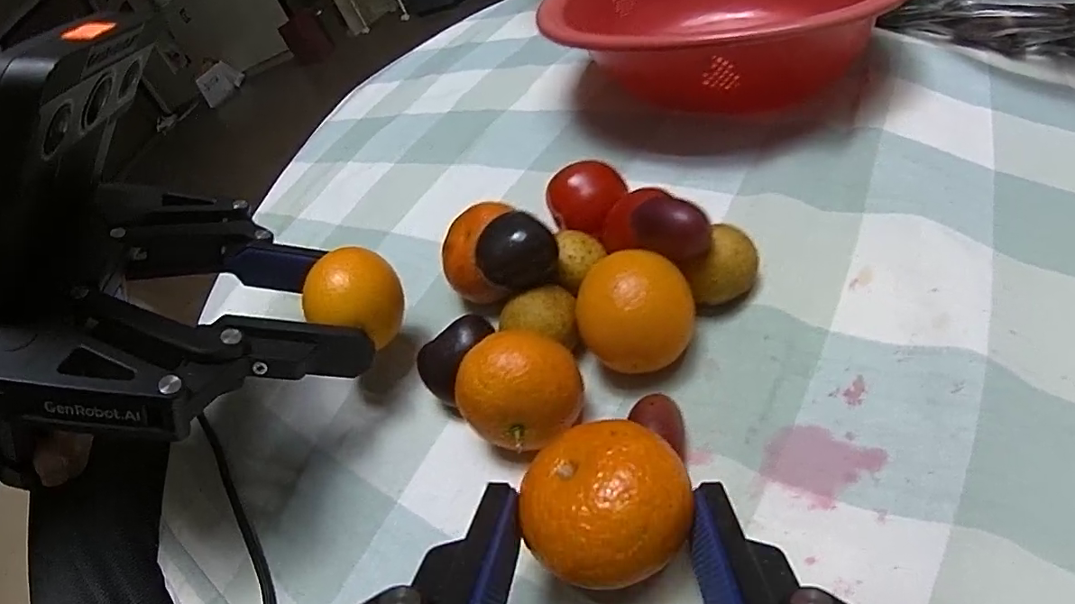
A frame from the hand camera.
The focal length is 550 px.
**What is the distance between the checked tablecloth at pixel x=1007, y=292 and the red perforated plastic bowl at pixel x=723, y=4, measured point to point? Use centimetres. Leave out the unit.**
25.9

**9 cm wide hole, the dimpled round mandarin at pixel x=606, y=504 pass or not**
yes

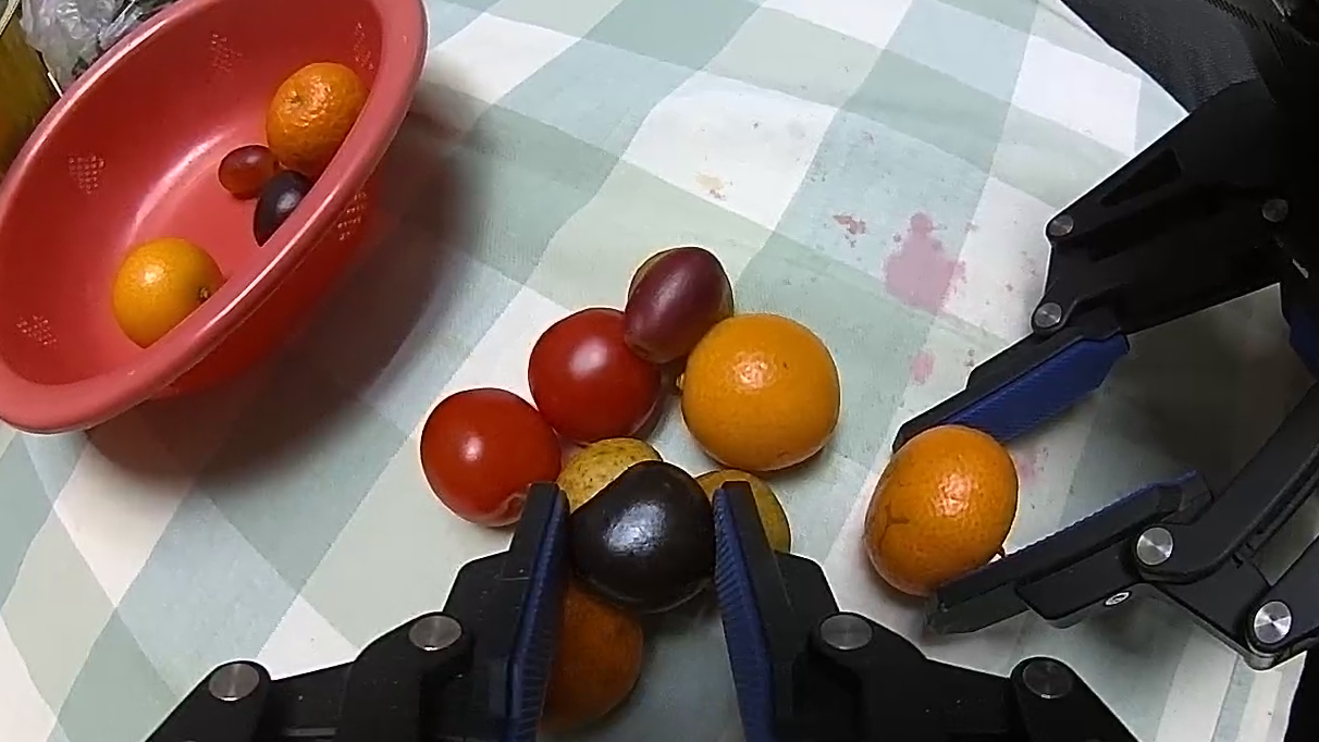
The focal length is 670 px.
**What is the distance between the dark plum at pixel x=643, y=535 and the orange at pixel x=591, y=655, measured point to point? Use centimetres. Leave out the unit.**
2.8

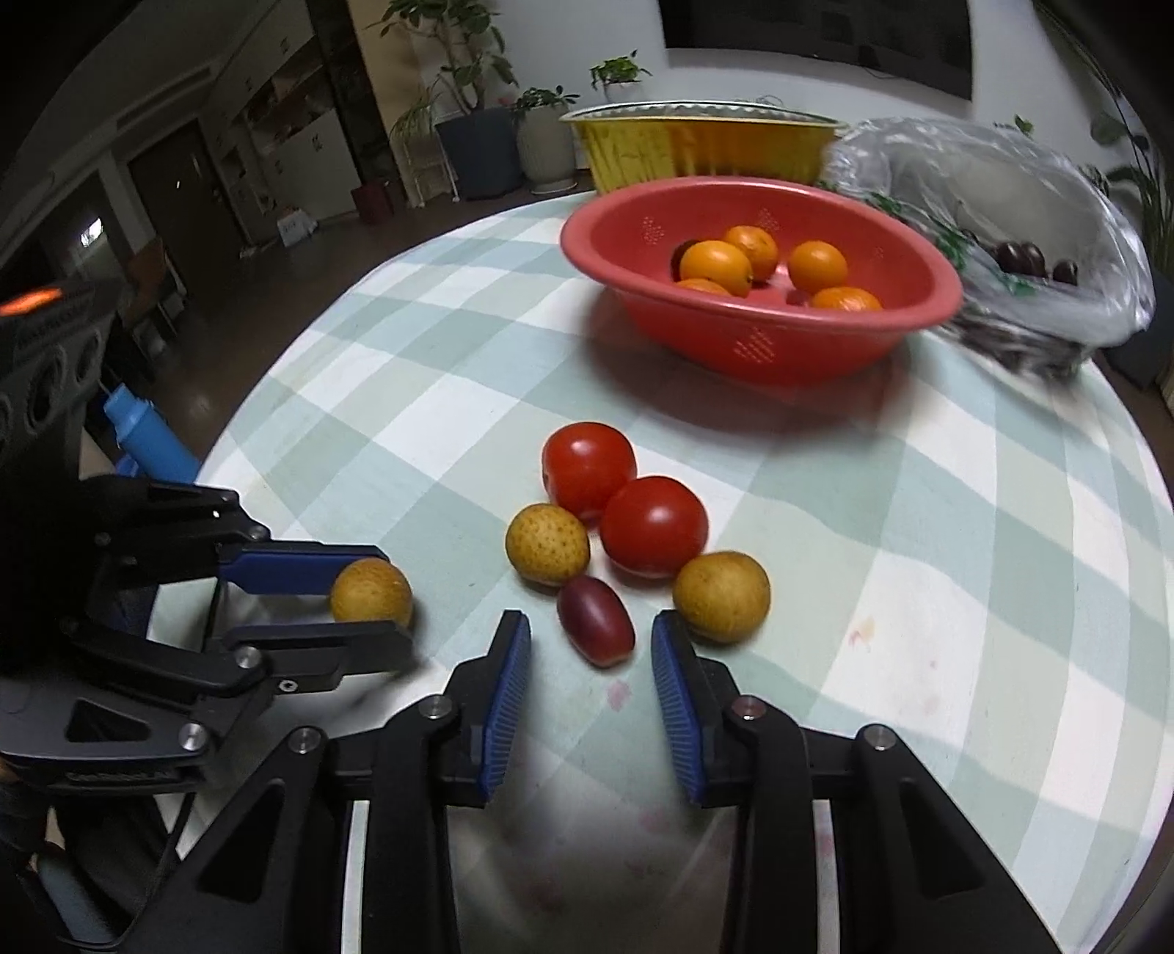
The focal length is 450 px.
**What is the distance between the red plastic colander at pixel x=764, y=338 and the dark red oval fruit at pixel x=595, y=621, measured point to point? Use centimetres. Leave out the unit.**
11.3

